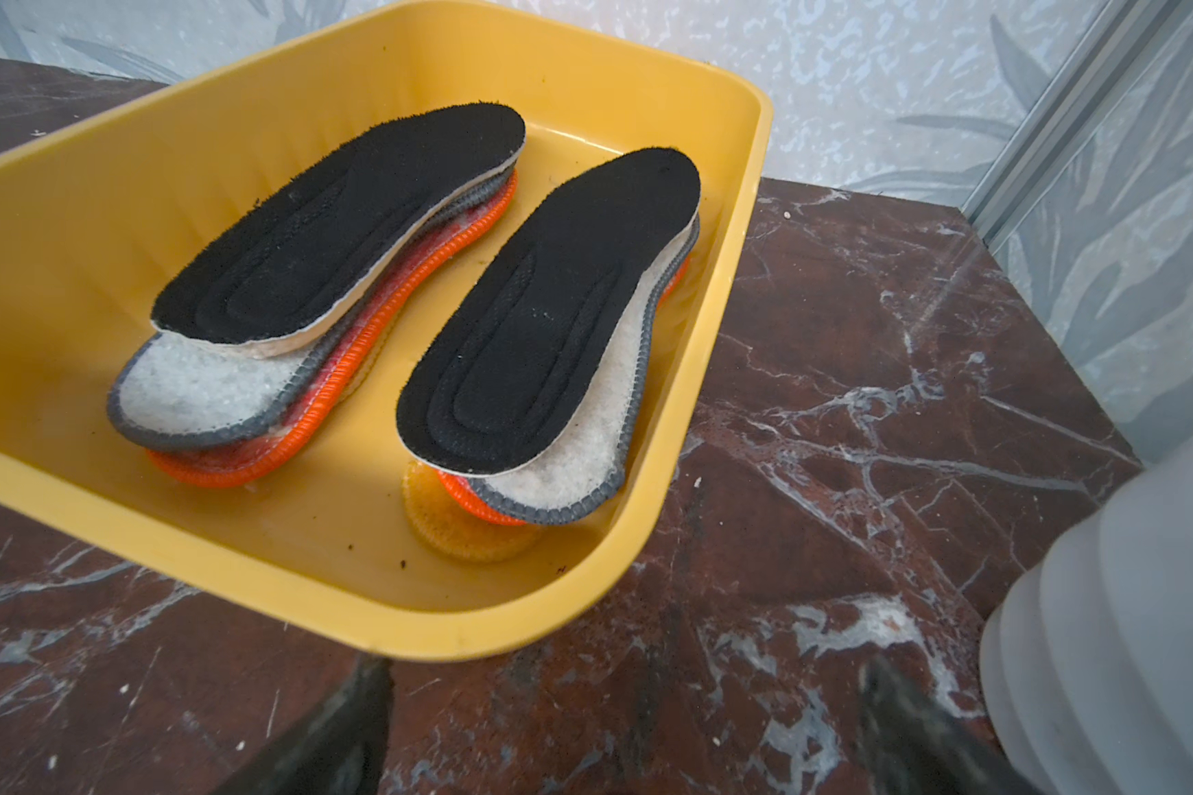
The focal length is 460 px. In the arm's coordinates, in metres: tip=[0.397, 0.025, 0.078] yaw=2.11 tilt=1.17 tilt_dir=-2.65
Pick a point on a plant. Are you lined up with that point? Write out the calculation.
Plant: pixel (1154, 607)
Going straight down, the gripper lands at: (597, 734)
Offset right in the picture ≈ 0.124 m
Offset up in the picture ≈ 0.017 m
Picture right, in the arm's axes = (cos(yaw), sin(yaw)) = (cos(2.11), sin(2.11)) = (-0.513, 0.858)
Picture up, in the arm's axes = (-sin(yaw), cos(yaw)) = (-0.858, -0.513)
Move = offset right × picture right + offset up × picture up = 0.124 × (-0.513, 0.858) + 0.017 × (-0.858, -0.513) = (-0.078, 0.098) m
New position = tip + move = (0.397, 0.025) + (-0.078, 0.098) = (0.319, 0.123) m
Length of the move = √((-0.078)² + 0.098²) = 0.125 m
Lined up (within 0.02 m)? 0.125 ≥ 0.02, so no
